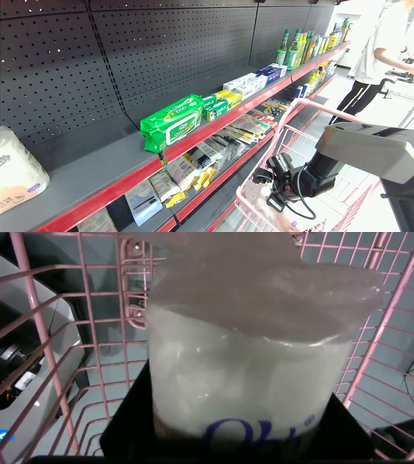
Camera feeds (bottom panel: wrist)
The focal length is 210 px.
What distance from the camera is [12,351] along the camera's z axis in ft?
1.811

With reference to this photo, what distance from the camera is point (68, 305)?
50.7cm

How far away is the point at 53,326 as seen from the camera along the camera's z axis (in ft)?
1.689

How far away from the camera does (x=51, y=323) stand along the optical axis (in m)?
0.510

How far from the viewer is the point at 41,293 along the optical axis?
478 millimetres

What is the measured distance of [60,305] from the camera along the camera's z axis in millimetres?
501

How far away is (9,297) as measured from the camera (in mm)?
470

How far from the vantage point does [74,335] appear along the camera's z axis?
541 millimetres

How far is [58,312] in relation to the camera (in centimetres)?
50.4
